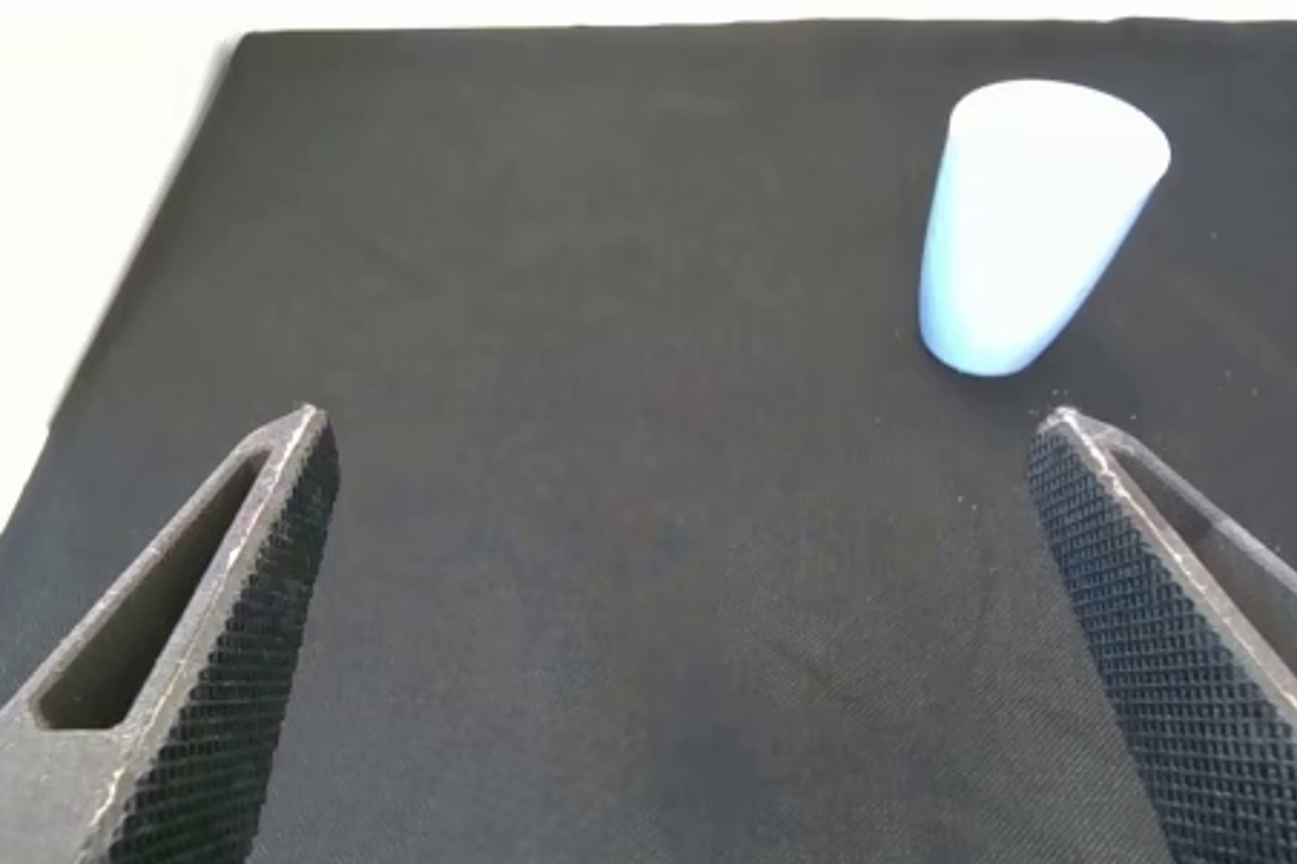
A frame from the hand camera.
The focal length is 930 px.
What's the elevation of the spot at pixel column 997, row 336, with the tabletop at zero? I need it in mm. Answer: Measured up from the tabletop, the spot at pixel column 997, row 336 is at 29 mm.
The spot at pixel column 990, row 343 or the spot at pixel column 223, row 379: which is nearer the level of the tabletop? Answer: Of the spot at pixel column 990, row 343 and the spot at pixel column 223, row 379, the spot at pixel column 223, row 379 is lower.
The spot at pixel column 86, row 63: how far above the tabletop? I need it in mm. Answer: The spot at pixel column 86, row 63 is 70 mm above the tabletop.
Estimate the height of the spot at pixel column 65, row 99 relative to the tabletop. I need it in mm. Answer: The spot at pixel column 65, row 99 is 70 mm above the tabletop.
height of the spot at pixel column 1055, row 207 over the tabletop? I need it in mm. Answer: The spot at pixel column 1055, row 207 is 99 mm above the tabletop.
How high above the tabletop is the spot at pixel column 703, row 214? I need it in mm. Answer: Relative to the tabletop, the height of the spot at pixel column 703, row 214 is 0 mm.
